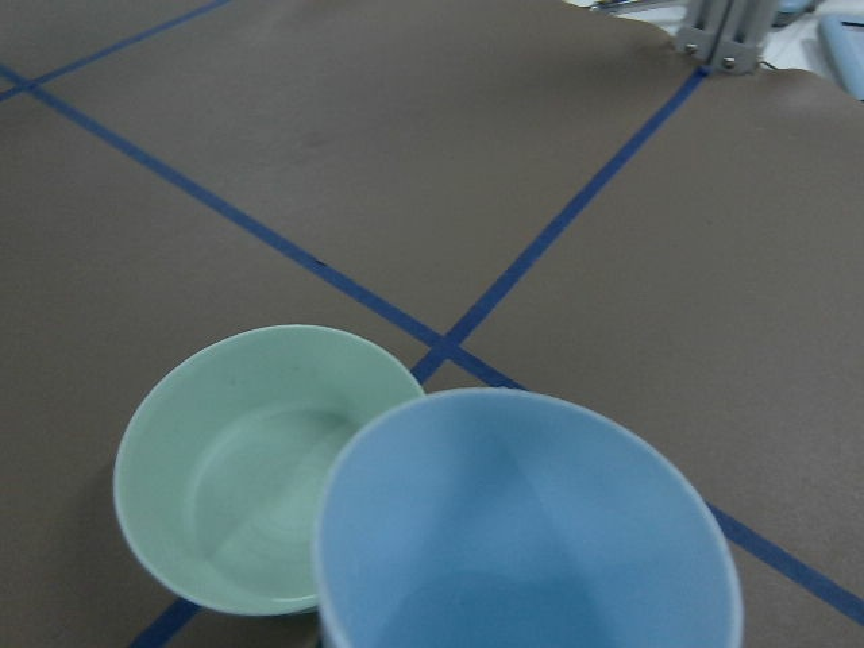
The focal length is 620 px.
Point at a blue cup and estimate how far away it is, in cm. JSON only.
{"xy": [493, 519], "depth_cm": 15.2}
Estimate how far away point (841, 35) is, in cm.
71.6
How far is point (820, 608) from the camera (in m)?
0.25
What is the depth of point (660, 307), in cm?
34.8
